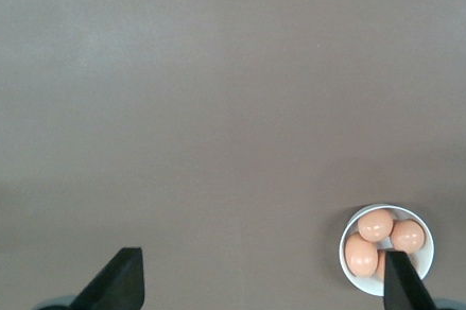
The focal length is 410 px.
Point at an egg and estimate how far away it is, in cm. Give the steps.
Location: (359, 251)
Edge pixels: (360, 236), (360, 276)
Apparent size = 276 - 236 = 40 px
True size: about 4.9 cm
Depth = focal length * true size / apparent size = 410 * 4.9 / 40 = 50.2 cm
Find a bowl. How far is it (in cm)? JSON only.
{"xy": [423, 259], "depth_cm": 51.6}
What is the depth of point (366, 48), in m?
0.536
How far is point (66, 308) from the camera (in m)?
0.110
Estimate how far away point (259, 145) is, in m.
0.549
